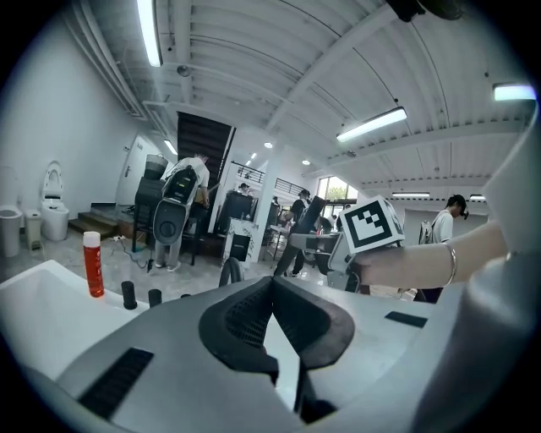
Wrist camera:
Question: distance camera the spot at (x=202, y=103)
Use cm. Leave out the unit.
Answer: 208.3

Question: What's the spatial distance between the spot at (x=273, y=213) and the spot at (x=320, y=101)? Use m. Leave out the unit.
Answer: 2.716

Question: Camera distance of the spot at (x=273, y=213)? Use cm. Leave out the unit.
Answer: 337.7

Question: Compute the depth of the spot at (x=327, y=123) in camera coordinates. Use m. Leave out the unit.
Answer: 2.302

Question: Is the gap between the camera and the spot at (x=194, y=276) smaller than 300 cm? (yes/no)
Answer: Yes.

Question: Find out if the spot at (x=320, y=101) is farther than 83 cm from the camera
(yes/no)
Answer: Yes.

